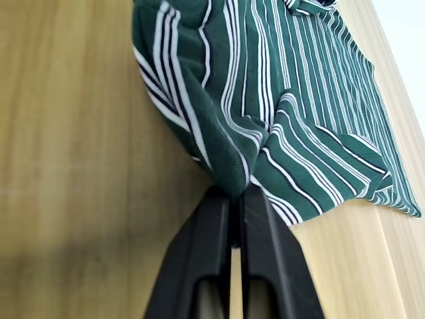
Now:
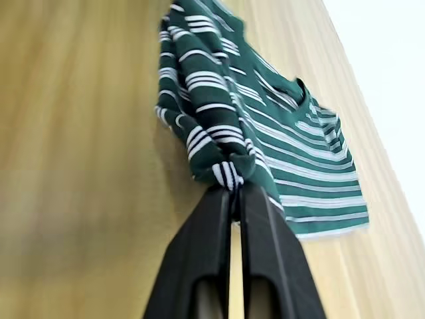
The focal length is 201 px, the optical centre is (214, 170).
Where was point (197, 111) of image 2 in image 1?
moved
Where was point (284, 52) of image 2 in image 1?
out of view
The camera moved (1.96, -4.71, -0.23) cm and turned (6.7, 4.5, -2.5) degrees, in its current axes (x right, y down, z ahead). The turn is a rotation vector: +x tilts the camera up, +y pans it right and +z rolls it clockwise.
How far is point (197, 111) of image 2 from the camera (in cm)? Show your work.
Match in image 1: it moved, so can't triangulate
Depth by eye ≈ 12.5 cm
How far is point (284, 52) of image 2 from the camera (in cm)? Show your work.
Match in image 1: out of view, so can't triangulate
Depth by eye ≈ 34.5 cm
